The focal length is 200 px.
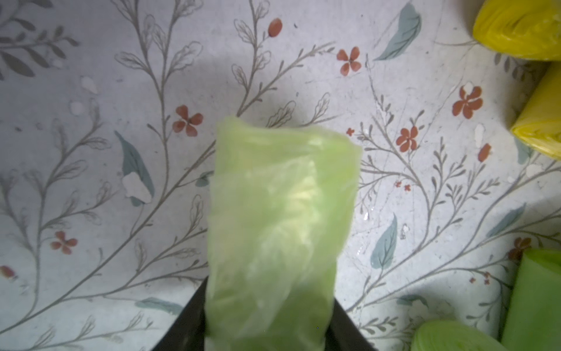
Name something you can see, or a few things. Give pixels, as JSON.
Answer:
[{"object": "lime-green roll", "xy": [282, 212]}]

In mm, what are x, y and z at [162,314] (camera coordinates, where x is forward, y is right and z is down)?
(110, -59, 74)

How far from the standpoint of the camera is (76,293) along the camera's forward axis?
10.6cm

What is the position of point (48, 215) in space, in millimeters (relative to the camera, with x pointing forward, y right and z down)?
(98, -110, 20)

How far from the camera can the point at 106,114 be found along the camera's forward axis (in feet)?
0.302

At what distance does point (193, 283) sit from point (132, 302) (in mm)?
35

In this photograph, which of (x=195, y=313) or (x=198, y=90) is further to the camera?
(x=198, y=90)

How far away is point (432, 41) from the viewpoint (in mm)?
96

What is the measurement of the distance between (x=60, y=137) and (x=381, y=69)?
15.8 centimetres

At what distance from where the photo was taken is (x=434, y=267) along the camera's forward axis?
4.61 inches

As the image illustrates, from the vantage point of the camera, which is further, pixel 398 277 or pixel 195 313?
pixel 398 277

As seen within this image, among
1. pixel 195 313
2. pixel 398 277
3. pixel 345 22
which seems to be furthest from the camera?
pixel 398 277

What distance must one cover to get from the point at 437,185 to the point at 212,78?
13.1 cm

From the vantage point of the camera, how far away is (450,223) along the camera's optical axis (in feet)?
0.372

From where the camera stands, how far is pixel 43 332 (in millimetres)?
109

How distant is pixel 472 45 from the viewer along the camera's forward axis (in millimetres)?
97

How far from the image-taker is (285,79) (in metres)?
0.095

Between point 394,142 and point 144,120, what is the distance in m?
0.126
